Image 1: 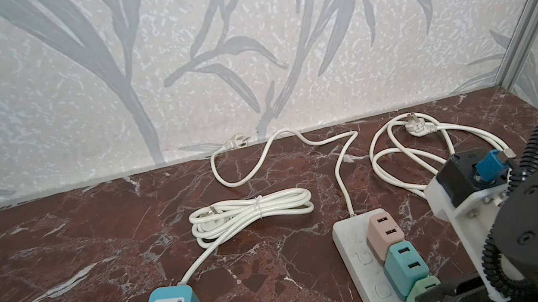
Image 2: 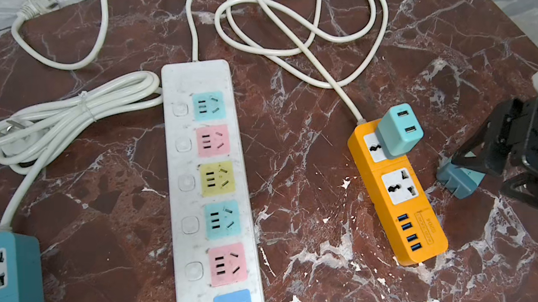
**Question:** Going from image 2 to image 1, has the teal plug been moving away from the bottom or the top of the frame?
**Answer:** The top.

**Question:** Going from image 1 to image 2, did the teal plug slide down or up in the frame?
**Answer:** Up.

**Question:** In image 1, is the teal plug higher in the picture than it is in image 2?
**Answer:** No.

